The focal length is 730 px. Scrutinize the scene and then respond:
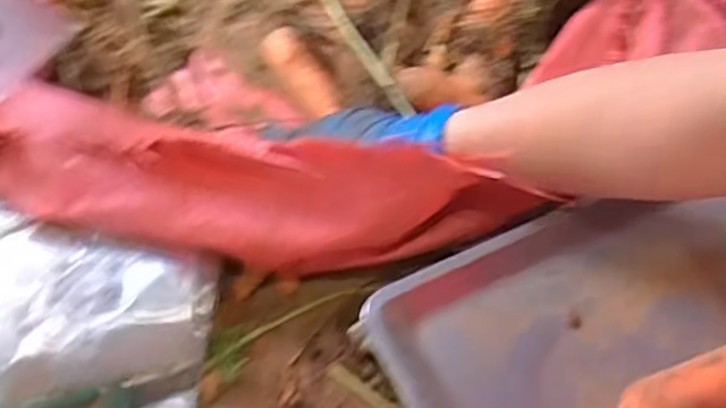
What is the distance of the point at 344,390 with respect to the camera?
50.8cm

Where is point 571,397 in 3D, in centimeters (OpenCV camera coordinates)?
(12.1, 11.1, 42.2)

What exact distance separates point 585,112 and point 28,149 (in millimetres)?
381

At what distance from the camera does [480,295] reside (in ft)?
1.468

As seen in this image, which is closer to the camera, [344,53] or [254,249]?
[254,249]

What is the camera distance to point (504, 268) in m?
0.456

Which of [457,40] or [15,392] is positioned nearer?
[15,392]

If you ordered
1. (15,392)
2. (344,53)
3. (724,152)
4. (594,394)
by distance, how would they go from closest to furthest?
(724,152), (594,394), (15,392), (344,53)

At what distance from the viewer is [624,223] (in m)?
0.477

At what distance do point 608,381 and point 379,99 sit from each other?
284 mm

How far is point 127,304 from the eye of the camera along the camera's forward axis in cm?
49.9

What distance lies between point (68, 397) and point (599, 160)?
365 millimetres

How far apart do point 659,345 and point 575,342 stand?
51 millimetres

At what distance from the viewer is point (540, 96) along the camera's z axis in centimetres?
43.8

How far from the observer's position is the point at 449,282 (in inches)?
17.52

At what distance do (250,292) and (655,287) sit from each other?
28.1cm

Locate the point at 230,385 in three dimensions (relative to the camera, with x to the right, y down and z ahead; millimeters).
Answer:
(-90, 124, 501)

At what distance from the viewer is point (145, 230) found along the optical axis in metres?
0.504

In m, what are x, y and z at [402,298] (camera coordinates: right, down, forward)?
(0.024, 0.056, 0.432)

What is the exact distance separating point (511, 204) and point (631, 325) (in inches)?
4.56

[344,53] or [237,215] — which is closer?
[237,215]

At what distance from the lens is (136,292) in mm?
502

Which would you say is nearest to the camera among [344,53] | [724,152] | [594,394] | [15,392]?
[724,152]
